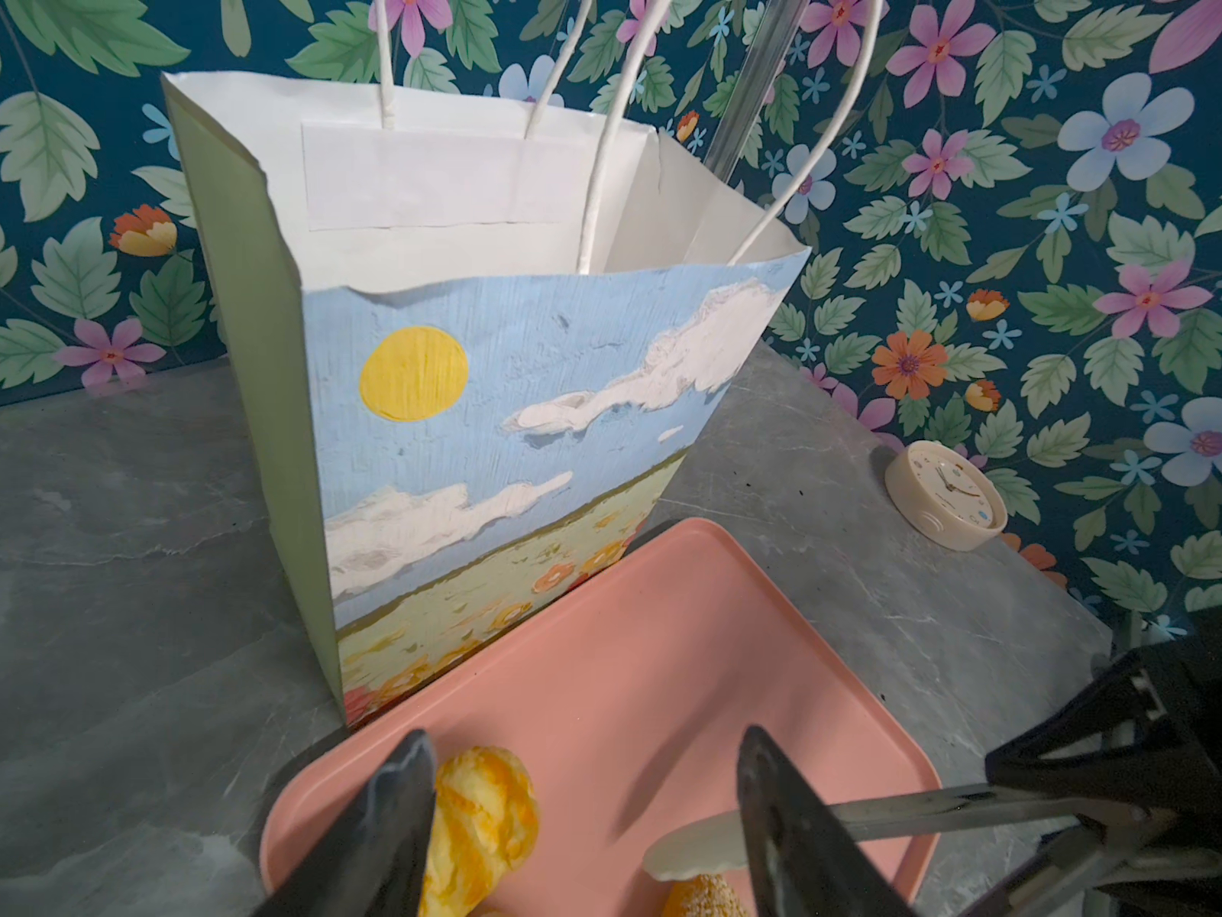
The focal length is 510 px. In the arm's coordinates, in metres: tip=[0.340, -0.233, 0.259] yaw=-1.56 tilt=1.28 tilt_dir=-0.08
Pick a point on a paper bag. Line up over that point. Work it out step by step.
Paper bag: at (521, 436)
Where the gripper would land: below the picture
Error right in the picture ~ -0.016 m
Error up in the picture ~ 0.108 m
Picture right, in the arm's axes = (cos(yaw), sin(yaw)) = (cos(-1.56), sin(-1.56)) = (0.011, -1.000)
Picture up, in the arm's axes = (-sin(yaw), cos(yaw)) = (1.000, 0.011)
Move = error right * picture right + error up * picture up = -0.016 * (0.011, -1.000) + 0.108 * (1.000, 0.011) = (0.108, 0.017) m
Target = tip + move = (0.340, -0.233) + (0.108, 0.017) = (0.448, -0.216) m
Length of the move = sqrt(0.108**2 + 0.017**2) = 0.109 m
Already lined up (within 0.02 m)? 0.109 >= 0.02, so no
